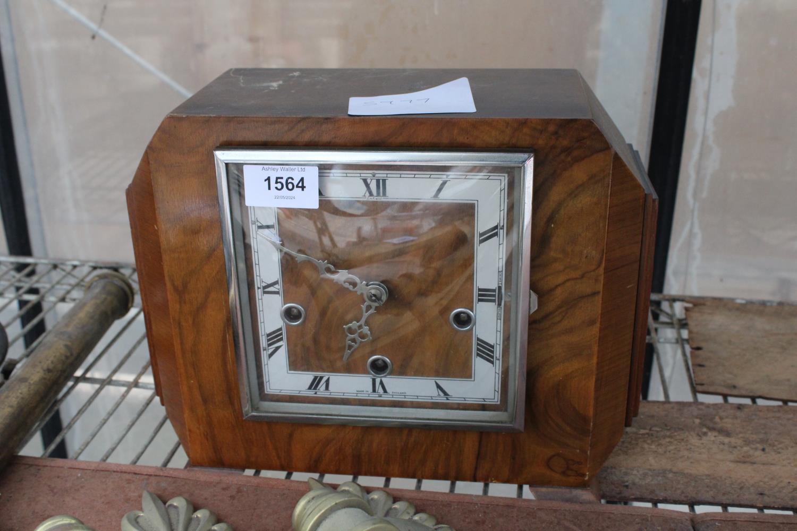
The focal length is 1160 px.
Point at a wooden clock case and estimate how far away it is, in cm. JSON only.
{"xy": [561, 271], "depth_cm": 61.8}
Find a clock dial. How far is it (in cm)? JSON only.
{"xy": [384, 294], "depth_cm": 63.8}
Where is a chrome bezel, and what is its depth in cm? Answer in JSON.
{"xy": [379, 411], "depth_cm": 66.3}
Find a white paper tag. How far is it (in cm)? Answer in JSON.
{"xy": [418, 101], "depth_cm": 62.6}
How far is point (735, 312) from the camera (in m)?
0.835
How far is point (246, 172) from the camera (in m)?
0.616
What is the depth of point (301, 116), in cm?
60.7
